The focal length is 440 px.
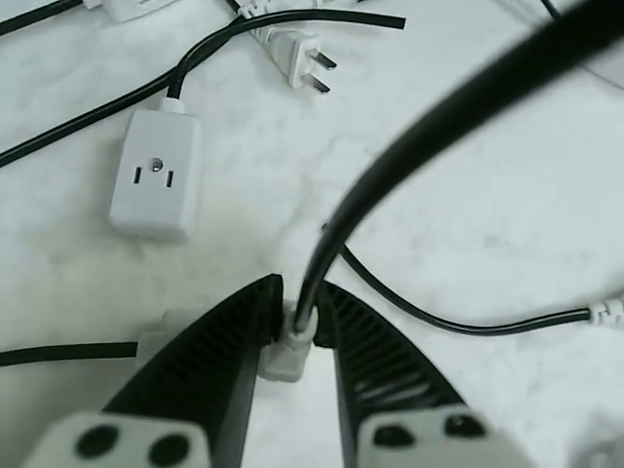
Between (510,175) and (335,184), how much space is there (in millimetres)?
85

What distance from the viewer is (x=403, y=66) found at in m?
0.228

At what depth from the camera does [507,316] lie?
0.188 meters

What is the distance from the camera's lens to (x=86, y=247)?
0.583 feet

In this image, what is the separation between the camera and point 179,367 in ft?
0.311

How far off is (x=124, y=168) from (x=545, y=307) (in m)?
0.182

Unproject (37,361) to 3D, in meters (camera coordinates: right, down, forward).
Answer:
(-0.103, 0.046, 0.160)

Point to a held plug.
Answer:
(285, 360)

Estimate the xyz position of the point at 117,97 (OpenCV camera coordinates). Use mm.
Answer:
(-93, -63, 202)

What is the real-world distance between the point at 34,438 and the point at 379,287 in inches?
5.39

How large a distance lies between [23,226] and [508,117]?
0.227 metres

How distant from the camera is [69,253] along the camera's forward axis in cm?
17.6

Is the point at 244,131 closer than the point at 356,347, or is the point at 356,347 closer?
the point at 356,347

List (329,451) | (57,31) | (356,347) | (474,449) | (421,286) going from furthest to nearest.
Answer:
(57,31) > (421,286) > (329,451) > (356,347) > (474,449)

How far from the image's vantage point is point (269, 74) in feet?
0.711

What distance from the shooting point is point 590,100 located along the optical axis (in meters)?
0.233

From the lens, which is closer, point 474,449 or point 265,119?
point 474,449

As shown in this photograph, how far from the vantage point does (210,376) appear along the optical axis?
9.2 centimetres
